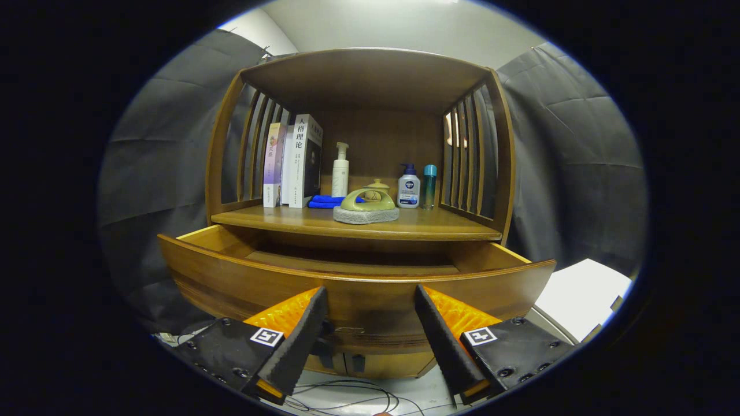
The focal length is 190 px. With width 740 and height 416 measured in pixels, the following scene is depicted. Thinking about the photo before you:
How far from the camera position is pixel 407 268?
37.1 centimetres

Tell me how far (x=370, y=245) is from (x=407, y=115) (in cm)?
49.4

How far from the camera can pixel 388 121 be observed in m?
0.555

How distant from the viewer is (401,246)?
1.482ft

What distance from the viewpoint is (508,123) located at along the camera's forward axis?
222 mm

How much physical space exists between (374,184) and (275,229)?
1.057 feet

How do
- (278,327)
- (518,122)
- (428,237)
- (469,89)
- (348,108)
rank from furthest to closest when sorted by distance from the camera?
1. (518,122)
2. (348,108)
3. (469,89)
4. (428,237)
5. (278,327)

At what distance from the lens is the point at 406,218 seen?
36.3cm

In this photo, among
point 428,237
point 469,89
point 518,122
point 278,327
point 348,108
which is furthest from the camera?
point 518,122

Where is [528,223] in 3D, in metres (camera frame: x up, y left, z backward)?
(-0.050, -0.820, -0.762)

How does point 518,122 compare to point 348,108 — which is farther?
point 518,122

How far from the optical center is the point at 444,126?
527 millimetres

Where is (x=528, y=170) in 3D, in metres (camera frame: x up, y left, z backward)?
(0.293, -0.862, -0.768)

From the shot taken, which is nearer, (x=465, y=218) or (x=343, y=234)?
(x=343, y=234)

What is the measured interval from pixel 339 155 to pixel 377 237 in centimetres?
33.6

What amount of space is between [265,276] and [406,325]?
13.5 centimetres

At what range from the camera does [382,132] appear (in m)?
0.564

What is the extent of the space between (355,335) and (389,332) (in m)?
0.033

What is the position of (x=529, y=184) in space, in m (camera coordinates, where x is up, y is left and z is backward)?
(0.195, -0.850, -0.760)

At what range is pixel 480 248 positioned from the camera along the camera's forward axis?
303 millimetres

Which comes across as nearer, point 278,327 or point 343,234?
point 278,327

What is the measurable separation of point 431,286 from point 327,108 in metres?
0.655

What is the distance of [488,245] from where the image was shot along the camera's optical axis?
27.7cm
